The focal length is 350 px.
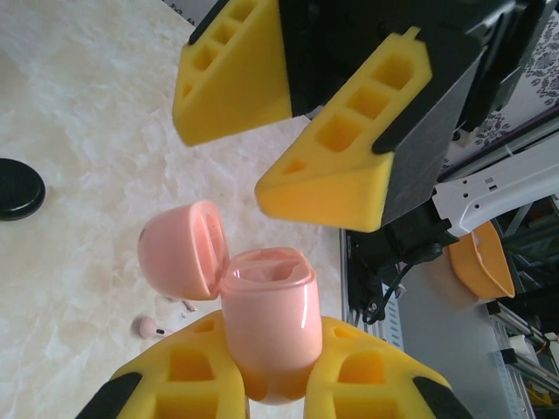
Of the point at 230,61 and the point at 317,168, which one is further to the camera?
the point at 230,61

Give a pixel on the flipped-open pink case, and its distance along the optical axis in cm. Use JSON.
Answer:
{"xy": [266, 336], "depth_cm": 6.3}

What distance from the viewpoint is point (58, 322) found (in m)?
0.247

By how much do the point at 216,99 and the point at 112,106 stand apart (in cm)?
28.6

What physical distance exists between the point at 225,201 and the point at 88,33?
0.248 m

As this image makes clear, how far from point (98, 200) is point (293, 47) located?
0.241 meters

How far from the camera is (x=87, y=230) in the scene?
0.290 m

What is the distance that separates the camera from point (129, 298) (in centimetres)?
28.8

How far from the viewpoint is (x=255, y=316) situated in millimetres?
63

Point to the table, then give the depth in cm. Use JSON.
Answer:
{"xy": [79, 105], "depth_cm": 34.0}

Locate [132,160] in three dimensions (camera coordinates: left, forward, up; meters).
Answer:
(0.145, 0.352, 0.054)

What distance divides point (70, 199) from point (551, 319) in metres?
4.130

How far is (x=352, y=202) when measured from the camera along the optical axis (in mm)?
98

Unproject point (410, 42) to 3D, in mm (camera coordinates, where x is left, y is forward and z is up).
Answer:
(-38, 95, 48)

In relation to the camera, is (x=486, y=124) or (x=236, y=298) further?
(x=486, y=124)

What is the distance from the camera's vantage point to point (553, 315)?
316.1cm

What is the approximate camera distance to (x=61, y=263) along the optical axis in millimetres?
266

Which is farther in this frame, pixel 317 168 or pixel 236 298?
pixel 317 168

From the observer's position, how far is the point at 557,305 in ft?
10.139
